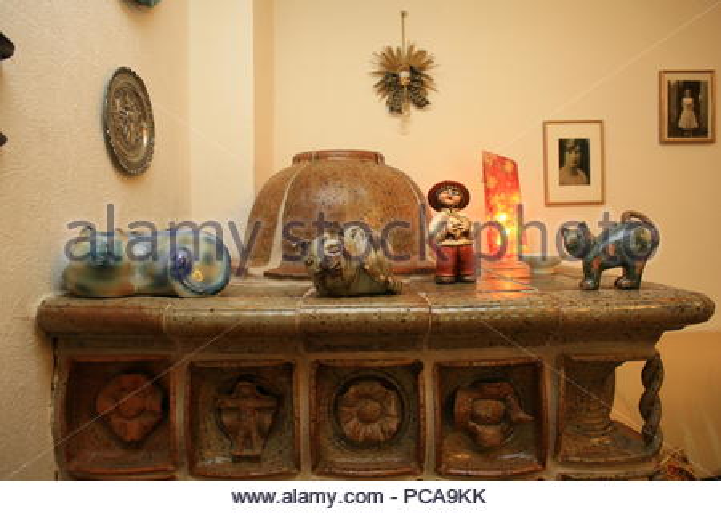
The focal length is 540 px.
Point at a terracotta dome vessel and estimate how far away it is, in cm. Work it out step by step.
Location: (338, 207)
Edge pixels: (250, 215), (426, 206)
Size in pixels = sqrt((426 - 250)^2 + (215 - 206)^2) = 176 px
True size ≈ 36.8 cm
Depth = focal length * true size / size in pixels = 540 * 36.8 / 176 = 112.9 cm
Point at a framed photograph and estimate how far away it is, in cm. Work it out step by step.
Location: (574, 162)
Edge pixels: (574, 121), (574, 204)
Size in pixels = 204 - 121 = 83 px
True size ≈ 23.9 cm
Depth = focal length * true size / size in pixels = 540 * 23.9 / 83 = 155.5 cm
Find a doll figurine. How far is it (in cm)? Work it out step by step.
Location: (452, 233)
Edge pixels: (446, 180), (455, 281)
Size in pixels = sqrt((455 - 446)^2 + (281 - 180)^2) = 101 px
True size ≈ 18.5 cm
Depth = focal length * true size / size in pixels = 540 * 18.5 / 101 = 98.9 cm
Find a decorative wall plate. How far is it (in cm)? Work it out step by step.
Location: (128, 122)
Edge pixels: (122, 68), (135, 173)
Size in pixels = sqrt((135 - 122)^2 + (173 - 68)^2) = 106 px
True size ≈ 20.9 cm
Depth = focal length * true size / size in pixels = 540 * 20.9 / 106 = 106.5 cm
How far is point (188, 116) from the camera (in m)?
1.360
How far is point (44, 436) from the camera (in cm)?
83.5
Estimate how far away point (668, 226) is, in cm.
156.9
